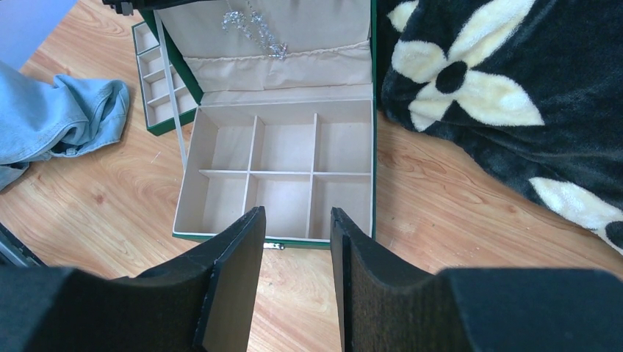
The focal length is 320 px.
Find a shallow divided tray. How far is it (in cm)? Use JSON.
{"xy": [280, 155], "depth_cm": 42.3}
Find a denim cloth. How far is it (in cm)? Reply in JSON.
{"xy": [61, 117], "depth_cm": 44.0}
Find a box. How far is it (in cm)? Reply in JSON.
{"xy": [154, 89], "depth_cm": 50.9}
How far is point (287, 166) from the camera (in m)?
0.416
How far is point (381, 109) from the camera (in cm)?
41.4
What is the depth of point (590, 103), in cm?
22.5
